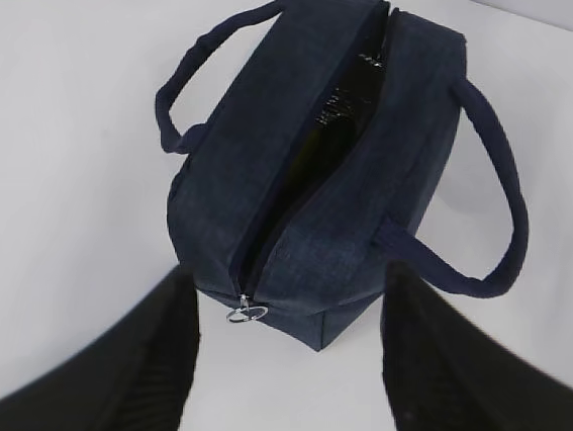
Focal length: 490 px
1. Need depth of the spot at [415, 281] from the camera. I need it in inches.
Roughly 4.2 inches from the viewpoint.
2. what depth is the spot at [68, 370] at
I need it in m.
That's 0.076 meters.
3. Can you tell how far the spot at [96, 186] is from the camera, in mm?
I'd say 493 millimeters.
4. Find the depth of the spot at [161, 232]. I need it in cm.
Close to 47.1 centimeters.
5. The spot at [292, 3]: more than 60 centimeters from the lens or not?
no
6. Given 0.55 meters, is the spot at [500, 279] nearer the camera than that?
yes
